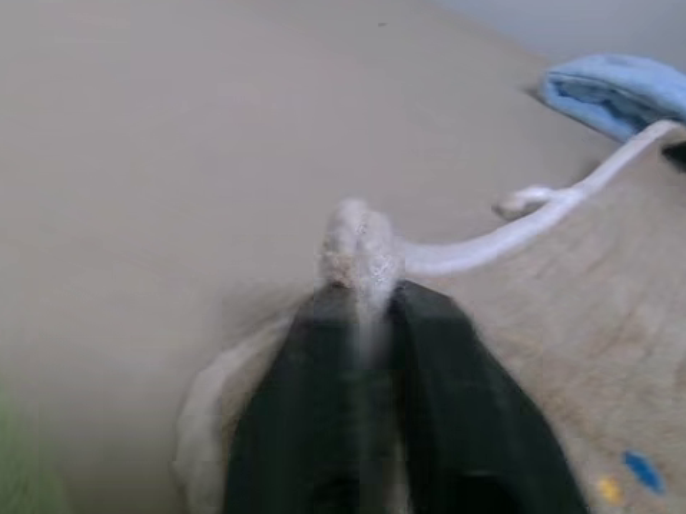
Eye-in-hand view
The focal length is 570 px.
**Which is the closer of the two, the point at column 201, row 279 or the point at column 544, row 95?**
The point at column 201, row 279.

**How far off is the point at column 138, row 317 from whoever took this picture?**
15 cm.

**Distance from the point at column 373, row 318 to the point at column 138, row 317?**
9 cm.

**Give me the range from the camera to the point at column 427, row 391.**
7 cm.

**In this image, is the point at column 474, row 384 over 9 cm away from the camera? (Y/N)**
N.

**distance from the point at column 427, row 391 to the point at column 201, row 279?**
12 cm.

